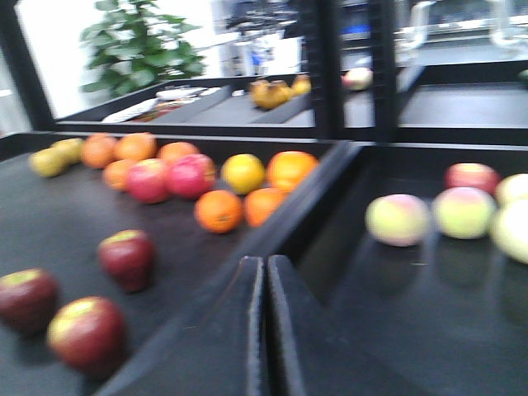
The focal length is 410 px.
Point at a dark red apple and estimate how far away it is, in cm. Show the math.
Pixel: (127, 253)
Edge pixels: (116, 233), (144, 288)
Size in the image = √((144 − 116)² + (288 − 233)²) = 62 px
Physical size ≈ 8.7 cm
Distance from the camera = focal length × physical size ÷ size in the image = 410 × 8.7 ÷ 62 = 57.5 cm
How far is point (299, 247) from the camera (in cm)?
56.6
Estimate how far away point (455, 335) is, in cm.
44.7
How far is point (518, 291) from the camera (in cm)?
49.4
